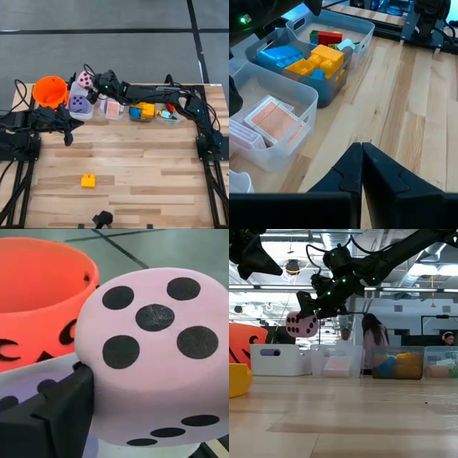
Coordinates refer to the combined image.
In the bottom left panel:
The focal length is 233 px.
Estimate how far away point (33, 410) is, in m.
0.063
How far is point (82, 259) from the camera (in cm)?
28.8
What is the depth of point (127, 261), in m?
2.398
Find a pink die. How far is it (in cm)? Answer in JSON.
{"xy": [160, 350], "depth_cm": 9.4}
